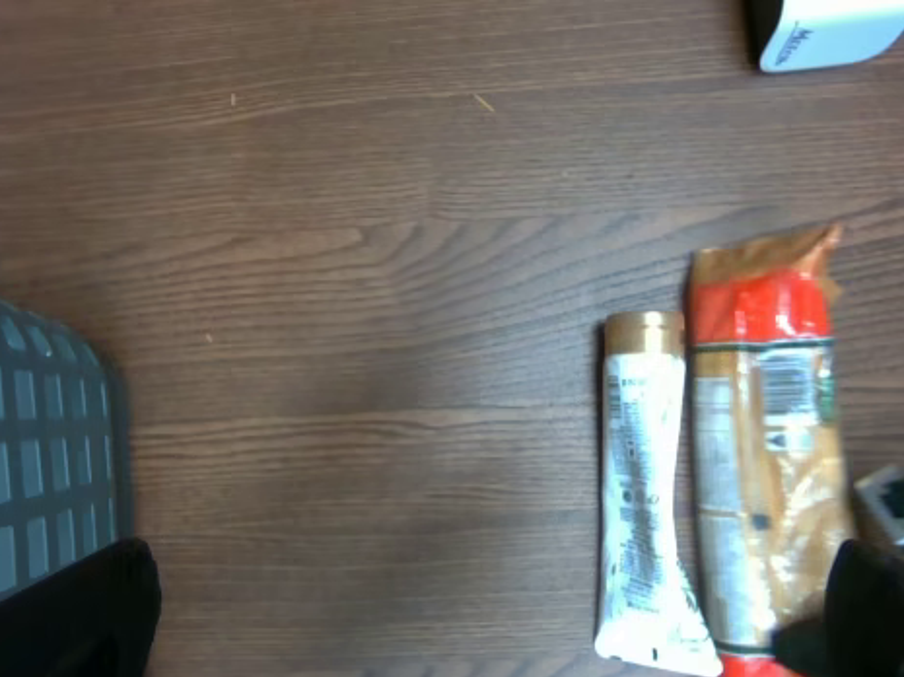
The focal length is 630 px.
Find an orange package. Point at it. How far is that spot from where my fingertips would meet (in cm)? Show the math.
Where the fingertips would meet: at (477, 576), depth ≈ 9.5 cm
Orange package: at (772, 477), depth ≈ 35.7 cm
Ahead = object depth − fingertip depth = 35.7 − 9.5 = 26.2 cm
Right of the fingertips ≈ 16.5 cm
Down from the fingertips ≈ 3.7 cm
Straight-line distance = √(ahead² + right² + down²) = √(26.2² + 16.5² + 3.7²) = 31.2 cm
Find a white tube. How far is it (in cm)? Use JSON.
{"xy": [650, 625], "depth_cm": 36.3}
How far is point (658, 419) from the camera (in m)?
0.366
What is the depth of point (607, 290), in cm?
41.9
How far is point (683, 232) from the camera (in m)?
0.422
